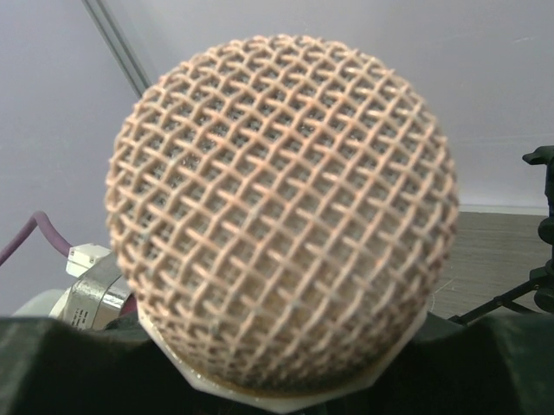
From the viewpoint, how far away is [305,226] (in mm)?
57

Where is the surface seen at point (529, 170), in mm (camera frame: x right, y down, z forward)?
(332, -48, 474)

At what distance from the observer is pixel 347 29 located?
1.619 ft

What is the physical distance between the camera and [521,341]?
3.1 cm

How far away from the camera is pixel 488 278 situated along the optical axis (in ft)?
1.304

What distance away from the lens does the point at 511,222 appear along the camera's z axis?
448mm

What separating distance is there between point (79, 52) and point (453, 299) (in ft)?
2.456

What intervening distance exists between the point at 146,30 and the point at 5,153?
32.1 cm

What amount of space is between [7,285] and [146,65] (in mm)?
472

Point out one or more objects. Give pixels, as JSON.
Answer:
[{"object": "peach microphone", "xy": [278, 216]}]

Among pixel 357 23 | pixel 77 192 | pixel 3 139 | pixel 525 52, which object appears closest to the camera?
pixel 525 52

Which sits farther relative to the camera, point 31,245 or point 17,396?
point 31,245

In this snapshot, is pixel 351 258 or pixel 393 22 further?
pixel 393 22

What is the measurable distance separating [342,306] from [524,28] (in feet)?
1.537

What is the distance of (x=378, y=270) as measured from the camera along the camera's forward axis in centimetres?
5.5

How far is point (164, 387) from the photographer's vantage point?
6.1 centimetres

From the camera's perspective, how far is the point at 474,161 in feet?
1.672

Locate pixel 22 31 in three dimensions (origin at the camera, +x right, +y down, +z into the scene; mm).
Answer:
(-423, -293, 640)
